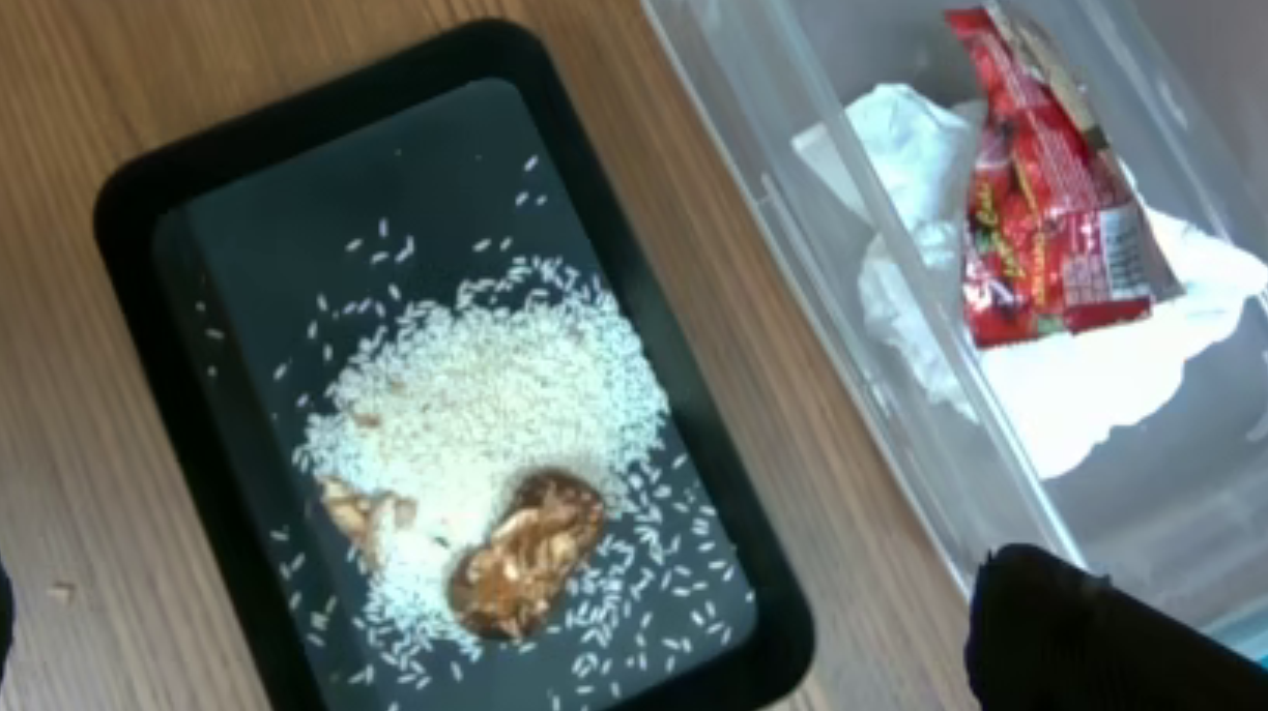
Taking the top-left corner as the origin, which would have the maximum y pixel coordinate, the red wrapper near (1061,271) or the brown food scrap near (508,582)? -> the brown food scrap
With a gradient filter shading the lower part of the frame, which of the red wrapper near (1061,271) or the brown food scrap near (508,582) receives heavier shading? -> the brown food scrap
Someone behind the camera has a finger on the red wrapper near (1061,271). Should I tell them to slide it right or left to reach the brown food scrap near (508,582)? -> left
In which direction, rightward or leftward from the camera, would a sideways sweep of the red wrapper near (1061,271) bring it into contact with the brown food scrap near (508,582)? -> leftward
